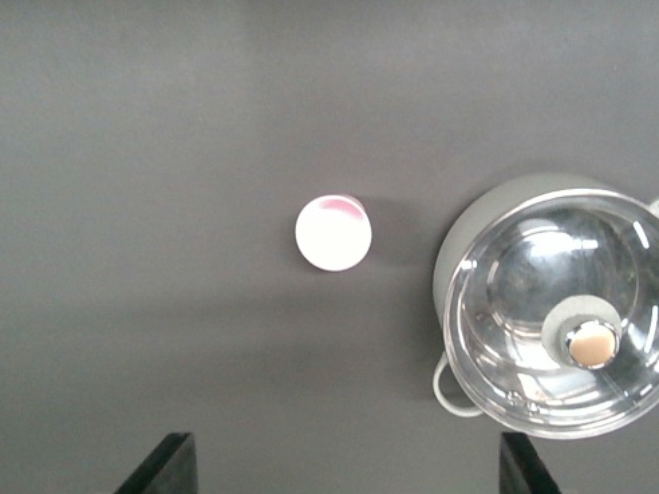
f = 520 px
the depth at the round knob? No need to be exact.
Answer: Estimated at 16in.
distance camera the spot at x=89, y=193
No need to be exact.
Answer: The depth is 25in.
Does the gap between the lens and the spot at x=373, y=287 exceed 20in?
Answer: yes
